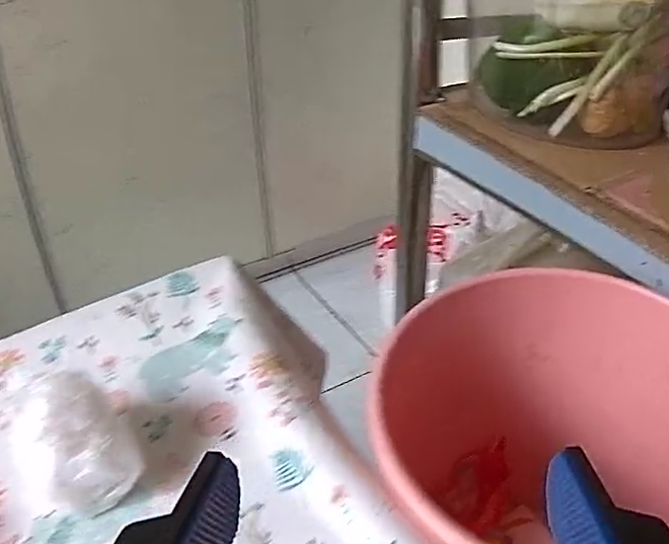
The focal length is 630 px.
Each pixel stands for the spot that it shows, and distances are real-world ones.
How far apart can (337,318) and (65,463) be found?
2.924ft

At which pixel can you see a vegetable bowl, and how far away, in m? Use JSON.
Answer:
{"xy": [586, 43], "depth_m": 0.433}

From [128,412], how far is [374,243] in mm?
996

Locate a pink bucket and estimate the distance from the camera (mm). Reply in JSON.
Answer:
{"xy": [564, 346], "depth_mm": 396}

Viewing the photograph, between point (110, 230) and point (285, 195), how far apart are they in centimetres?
31.7

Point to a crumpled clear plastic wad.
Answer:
(73,443)

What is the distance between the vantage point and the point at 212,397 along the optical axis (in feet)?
1.04

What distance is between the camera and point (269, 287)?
3.908ft

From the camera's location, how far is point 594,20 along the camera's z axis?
1.368ft

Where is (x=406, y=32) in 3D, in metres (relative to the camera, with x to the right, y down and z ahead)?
(0.063, -0.220, 0.544)

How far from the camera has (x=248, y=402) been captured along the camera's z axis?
1.017ft

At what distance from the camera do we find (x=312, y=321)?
111.3cm

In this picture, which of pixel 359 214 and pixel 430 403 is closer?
pixel 430 403

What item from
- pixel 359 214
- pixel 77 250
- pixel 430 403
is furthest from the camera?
pixel 359 214

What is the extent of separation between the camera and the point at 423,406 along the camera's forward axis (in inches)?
14.58

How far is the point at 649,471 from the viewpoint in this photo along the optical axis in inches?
14.94

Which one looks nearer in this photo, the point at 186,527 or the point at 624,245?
the point at 186,527

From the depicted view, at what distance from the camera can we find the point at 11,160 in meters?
0.83

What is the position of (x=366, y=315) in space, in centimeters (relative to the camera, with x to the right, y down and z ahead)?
(5.7, 7.8, 112.2)

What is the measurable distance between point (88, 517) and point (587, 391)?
32.6cm
